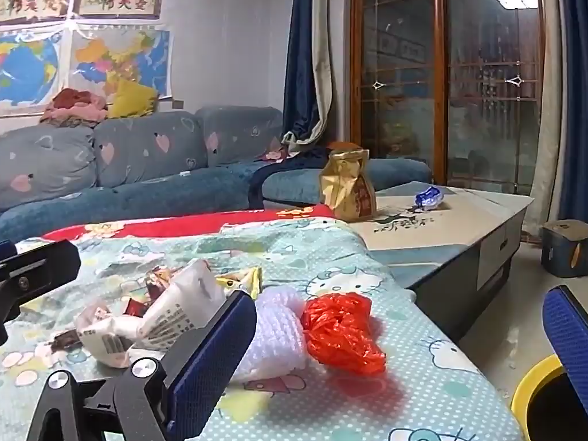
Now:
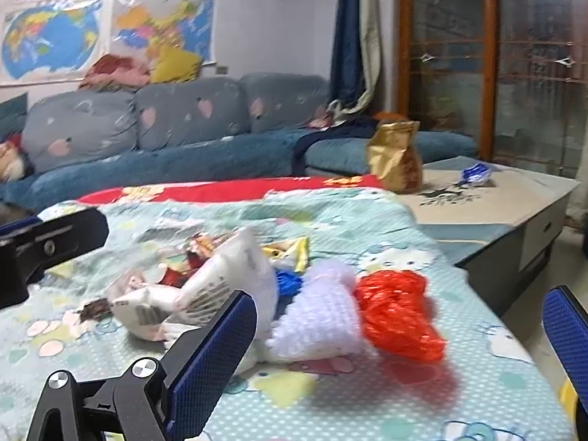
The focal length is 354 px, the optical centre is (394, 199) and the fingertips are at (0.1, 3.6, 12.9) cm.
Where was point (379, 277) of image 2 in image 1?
[324, 300]
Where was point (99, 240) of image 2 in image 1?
[71, 273]
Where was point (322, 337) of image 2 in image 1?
[268, 354]
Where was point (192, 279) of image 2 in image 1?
[151, 308]
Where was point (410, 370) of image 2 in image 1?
[356, 384]
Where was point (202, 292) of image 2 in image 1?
[160, 320]
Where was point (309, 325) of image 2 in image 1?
[257, 344]
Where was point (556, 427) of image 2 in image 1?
[502, 430]
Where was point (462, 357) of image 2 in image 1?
[407, 370]
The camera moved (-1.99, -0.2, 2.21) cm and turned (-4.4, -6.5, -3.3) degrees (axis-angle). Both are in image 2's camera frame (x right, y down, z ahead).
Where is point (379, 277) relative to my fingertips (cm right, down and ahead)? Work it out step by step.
Same point in image 1: (324, 300)
Lens distortion: too large to triangulate
Depth: about 30.5 cm
Right of the camera = (x - centre x) * depth / focal length = (379 - 394) * 30.5 / 354 = -1.3 cm
Down from the camera = (y - centre y) * depth / focal length = (277 - 199) * 30.5 / 354 = 6.7 cm
From the fingertips = (right, down, depth) - fingertips = (-1.3, 6.7, 30.5) - (0.1, 3.6, 12.9) = (-1.4, 3.1, 17.6) cm
If I closed now, would that point be between the fingertips? no
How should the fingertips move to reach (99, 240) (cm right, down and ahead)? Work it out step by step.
Same point in image 1: (71, 273)
Lens distortion: too large to triangulate
Depth: about 11.7 cm
Right of the camera: about -13.3 cm
Down from the camera: about 1.9 cm
From the fingertips = (right, down, depth) - fingertips = (-13.3, 1.9, 11.7) - (0.1, 3.6, 12.9) = (-13.4, -1.7, -1.2) cm
If I closed now, would that point be between the fingertips? no
